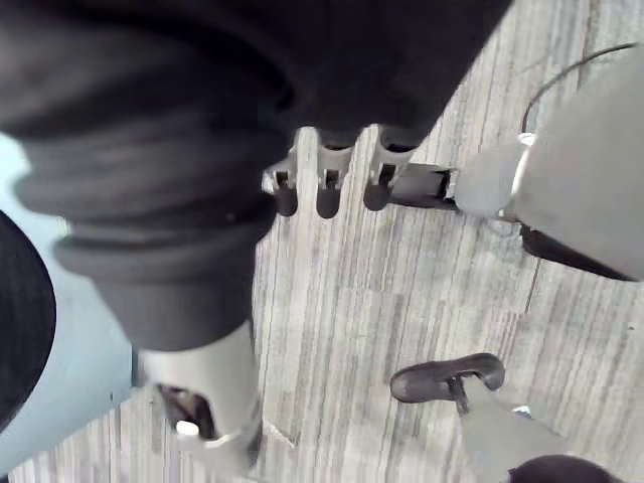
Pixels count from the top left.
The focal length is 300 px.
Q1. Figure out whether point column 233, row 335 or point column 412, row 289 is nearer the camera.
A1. point column 233, row 335

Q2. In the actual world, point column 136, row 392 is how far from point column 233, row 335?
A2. 87.2 centimetres

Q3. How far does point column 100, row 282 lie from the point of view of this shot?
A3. 5.0 centimetres

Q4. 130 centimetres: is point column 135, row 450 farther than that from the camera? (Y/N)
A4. N

